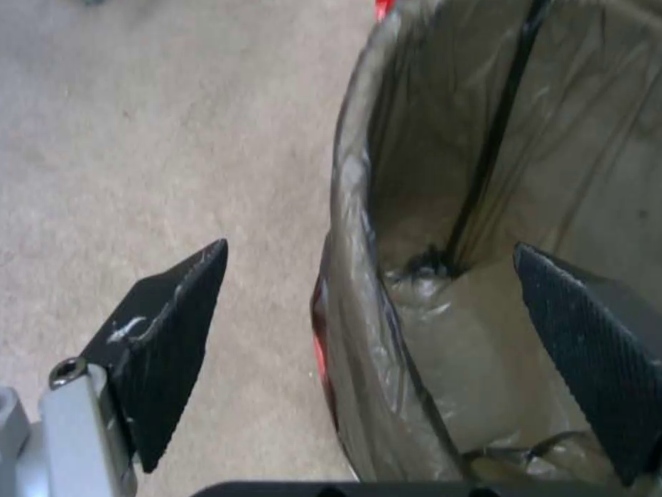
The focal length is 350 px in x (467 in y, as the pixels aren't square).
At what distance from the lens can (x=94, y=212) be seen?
1.165 feet

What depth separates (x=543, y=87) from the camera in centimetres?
22.2

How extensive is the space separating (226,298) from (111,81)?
0.876ft

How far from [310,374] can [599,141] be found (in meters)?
0.26

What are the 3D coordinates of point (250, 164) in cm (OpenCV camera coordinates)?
(-9.3, -7.2, 40.3)

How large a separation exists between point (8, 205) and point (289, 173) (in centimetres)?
28.1

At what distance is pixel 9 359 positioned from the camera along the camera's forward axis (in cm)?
29.9

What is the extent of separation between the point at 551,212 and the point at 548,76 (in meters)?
0.08

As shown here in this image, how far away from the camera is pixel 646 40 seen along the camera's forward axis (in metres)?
0.19

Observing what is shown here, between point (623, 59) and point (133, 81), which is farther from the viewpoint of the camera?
point (133, 81)

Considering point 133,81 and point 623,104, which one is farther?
point 133,81

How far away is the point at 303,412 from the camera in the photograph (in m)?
0.30

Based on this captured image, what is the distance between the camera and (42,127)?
1.269 feet

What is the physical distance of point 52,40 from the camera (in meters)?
0.44

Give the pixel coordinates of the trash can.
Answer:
(489, 171)

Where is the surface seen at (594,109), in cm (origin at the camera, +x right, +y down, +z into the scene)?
(16.5, -6.6, 21.8)

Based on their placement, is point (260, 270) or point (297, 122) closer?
point (260, 270)

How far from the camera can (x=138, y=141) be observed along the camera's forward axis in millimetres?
395
